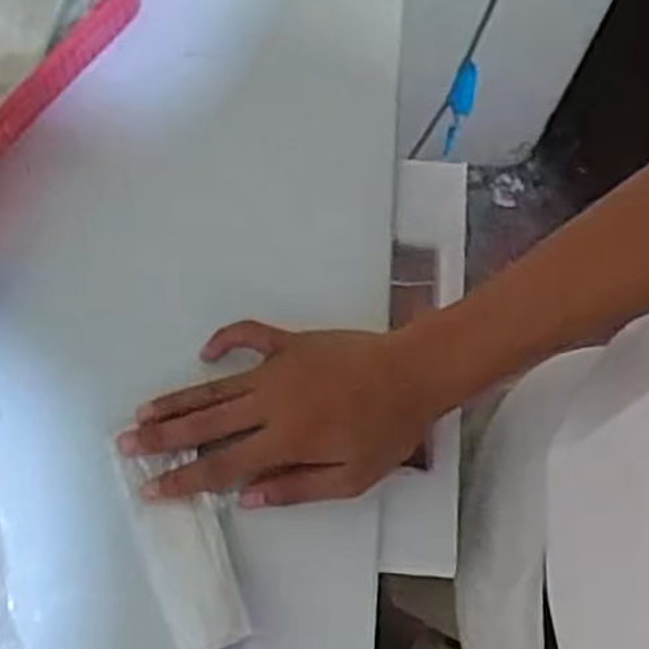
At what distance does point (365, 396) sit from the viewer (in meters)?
0.497

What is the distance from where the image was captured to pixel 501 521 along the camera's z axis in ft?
1.788

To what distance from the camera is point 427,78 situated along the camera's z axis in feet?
3.571

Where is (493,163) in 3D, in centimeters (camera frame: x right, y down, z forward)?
(27.0, -25.7, 146.5)

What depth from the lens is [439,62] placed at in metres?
1.074

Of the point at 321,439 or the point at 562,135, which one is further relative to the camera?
the point at 562,135

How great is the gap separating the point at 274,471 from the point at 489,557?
0.477ft

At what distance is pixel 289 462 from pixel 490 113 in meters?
0.938

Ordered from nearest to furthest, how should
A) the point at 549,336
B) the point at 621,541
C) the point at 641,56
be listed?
the point at 621,541 < the point at 549,336 < the point at 641,56

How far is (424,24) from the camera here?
1034 millimetres

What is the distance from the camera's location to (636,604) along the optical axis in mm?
368

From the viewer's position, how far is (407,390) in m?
0.497

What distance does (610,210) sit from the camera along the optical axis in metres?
0.455

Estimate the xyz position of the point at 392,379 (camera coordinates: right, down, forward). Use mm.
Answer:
(37, 30, 496)

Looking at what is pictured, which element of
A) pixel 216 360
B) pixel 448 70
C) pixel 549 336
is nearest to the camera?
pixel 549 336

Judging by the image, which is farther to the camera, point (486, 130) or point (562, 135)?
point (562, 135)

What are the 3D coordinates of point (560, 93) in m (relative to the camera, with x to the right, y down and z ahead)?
(0.330, -0.324, 1.283)

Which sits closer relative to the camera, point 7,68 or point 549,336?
point 549,336

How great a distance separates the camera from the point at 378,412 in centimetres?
49.8

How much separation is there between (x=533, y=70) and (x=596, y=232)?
81.7 cm

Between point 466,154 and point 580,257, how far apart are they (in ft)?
3.265

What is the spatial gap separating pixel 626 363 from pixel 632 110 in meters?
1.325

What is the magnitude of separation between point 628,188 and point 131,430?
0.971 ft
